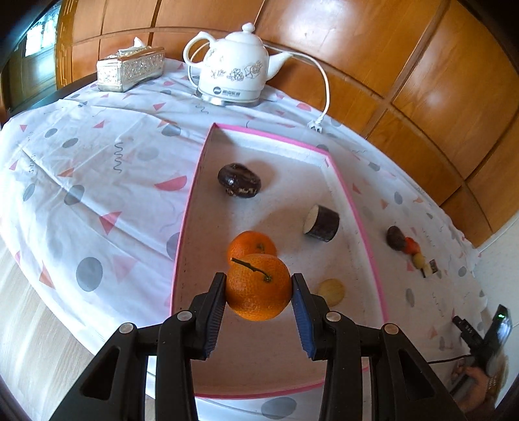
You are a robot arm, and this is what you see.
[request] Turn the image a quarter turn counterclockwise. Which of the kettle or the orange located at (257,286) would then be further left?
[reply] The kettle.
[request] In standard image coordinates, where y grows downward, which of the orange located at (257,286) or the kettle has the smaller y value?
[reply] The kettle.
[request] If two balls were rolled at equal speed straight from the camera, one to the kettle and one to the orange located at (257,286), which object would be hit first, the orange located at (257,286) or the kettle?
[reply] The orange.
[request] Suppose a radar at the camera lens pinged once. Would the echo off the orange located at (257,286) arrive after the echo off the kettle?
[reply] No.
